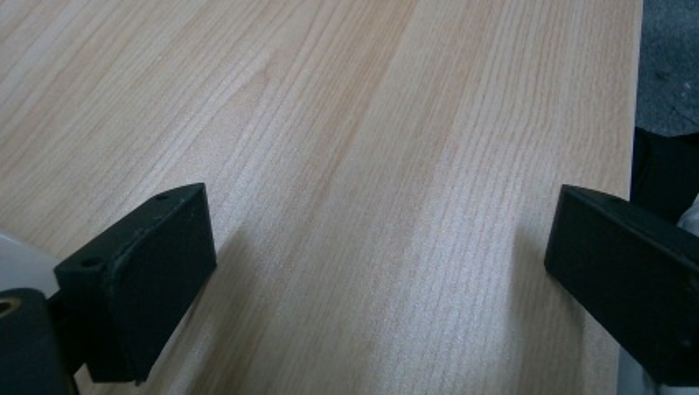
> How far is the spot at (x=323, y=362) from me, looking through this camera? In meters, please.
0.089 m
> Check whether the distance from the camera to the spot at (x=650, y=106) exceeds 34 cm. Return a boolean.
True
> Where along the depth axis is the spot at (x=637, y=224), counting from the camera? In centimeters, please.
6.7 cm
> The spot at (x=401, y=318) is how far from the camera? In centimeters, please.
9.3 cm
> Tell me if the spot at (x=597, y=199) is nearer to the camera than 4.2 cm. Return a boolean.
False
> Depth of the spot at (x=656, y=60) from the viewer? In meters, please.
0.775 m
